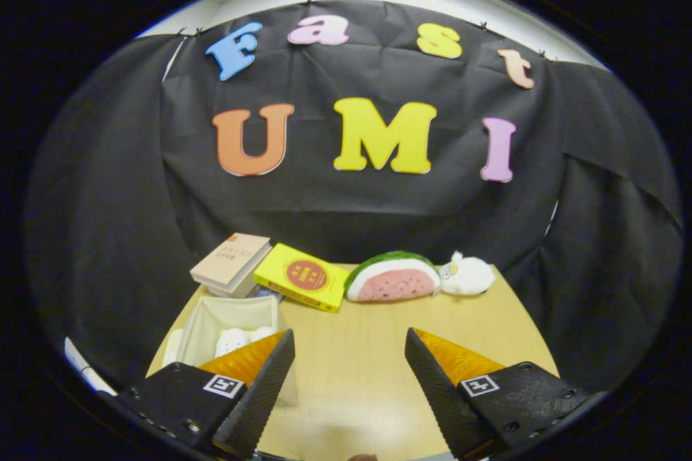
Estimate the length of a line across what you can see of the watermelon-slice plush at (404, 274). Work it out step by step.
True size ≈ 27.3 cm
Edges: (346, 280), (437, 271)
Size in the image = √((437 - 346)² + (280 - 271)²) = 91 px
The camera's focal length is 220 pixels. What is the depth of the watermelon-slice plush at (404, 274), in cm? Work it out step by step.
Depth = focal length · true size / size in the image = 220 · 27.3 / 91 = 66.0 cm
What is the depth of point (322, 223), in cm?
83.0
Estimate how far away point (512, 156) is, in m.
0.719
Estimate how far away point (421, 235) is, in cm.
87.1
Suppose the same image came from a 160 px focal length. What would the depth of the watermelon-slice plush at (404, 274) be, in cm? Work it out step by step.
Depth = focal length · true size / size in the image = 160 · 27.3 / 91 = 48.0 cm
